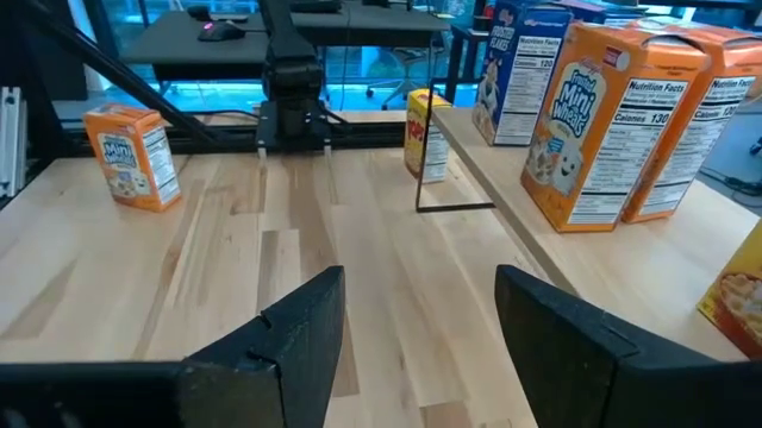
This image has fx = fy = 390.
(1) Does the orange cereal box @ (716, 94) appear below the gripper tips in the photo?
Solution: No.
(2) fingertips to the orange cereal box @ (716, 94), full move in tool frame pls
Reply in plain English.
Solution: 7 in to the right, 2 in up and 5 in forward to get there.
